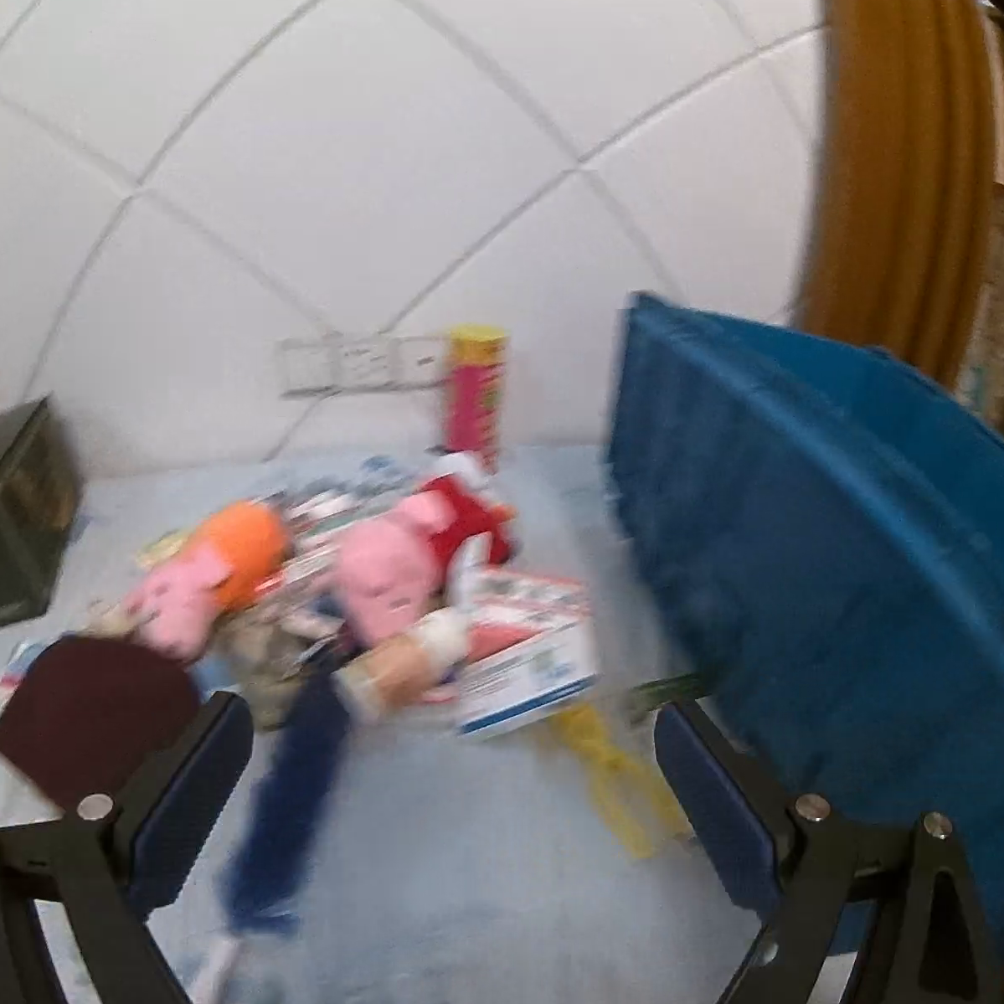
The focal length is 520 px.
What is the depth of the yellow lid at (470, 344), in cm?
62.6
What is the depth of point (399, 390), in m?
0.72
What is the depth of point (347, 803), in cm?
36.2
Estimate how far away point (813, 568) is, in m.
0.24
